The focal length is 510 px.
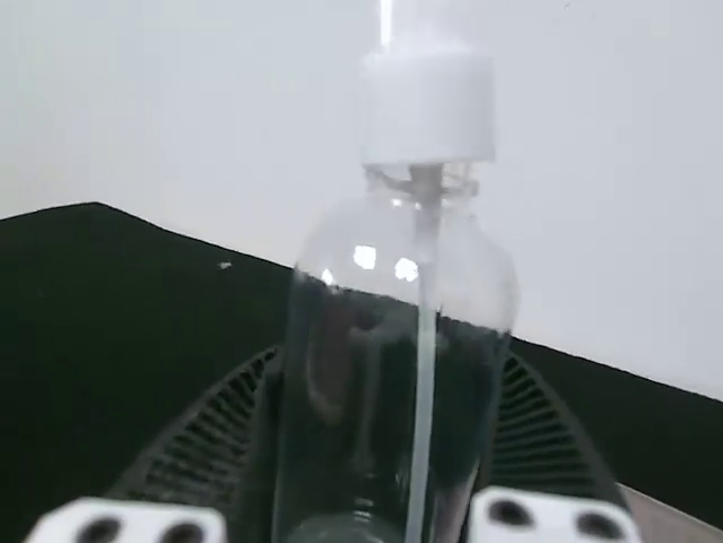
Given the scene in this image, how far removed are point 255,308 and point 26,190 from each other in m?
0.333

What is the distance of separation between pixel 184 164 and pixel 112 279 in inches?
4.82

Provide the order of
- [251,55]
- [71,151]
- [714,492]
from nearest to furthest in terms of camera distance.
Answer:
[714,492] → [251,55] → [71,151]

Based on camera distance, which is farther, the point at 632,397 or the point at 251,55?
the point at 251,55

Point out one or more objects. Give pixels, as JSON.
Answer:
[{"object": "clear bottle", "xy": [383, 316]}]

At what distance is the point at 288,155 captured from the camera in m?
0.336

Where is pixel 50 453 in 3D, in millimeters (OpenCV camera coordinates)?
(-98, 60, 165)

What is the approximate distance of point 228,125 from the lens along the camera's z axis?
0.353 meters

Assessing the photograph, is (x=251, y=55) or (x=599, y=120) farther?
(x=251, y=55)

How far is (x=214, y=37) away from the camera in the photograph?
0.341 m

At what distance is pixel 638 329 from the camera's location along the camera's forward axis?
10.17 inches

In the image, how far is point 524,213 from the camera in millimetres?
277

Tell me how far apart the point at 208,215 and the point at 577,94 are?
10.01 inches

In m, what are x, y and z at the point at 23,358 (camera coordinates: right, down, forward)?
(-0.137, 0.038, 0.213)

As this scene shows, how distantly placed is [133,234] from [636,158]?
1.025 ft

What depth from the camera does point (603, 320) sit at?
0.266 meters

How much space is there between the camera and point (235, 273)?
0.315 m

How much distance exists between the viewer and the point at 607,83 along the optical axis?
245 mm
